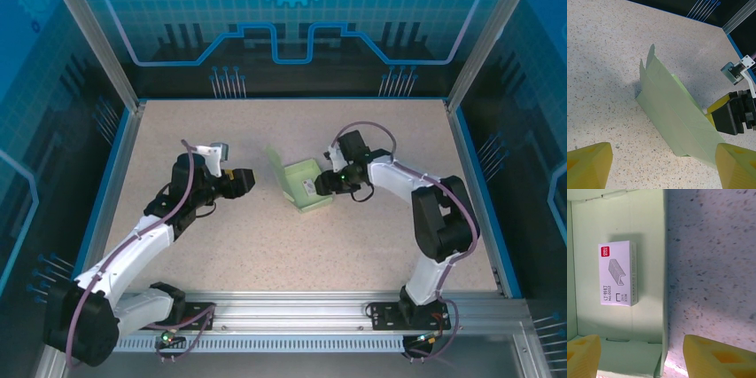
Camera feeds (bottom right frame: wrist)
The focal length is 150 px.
How much should the hand move in the plane normal to the approach direction to point right at the small white staple box at (x=617, y=273)? A rough figure will do.
1 inch to the left and 1 inch up in the end effector's frame.
Tell me how much farther the gripper must advance to line up with the small white staple box at (x=617, y=273). A rough figure will do.
Estimated 2 inches.
